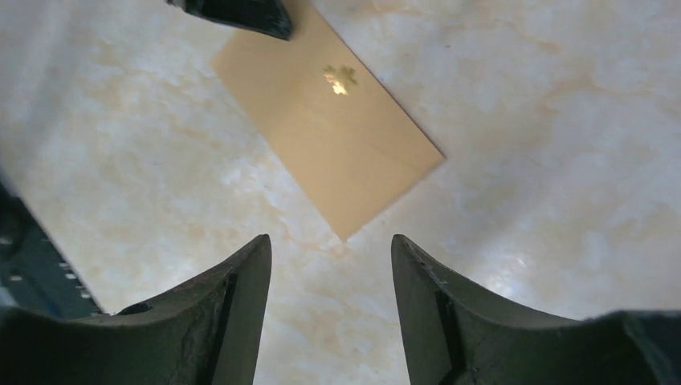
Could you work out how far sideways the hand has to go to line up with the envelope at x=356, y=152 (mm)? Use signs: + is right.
17
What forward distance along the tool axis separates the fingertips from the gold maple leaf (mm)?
184
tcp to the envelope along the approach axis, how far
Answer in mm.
135
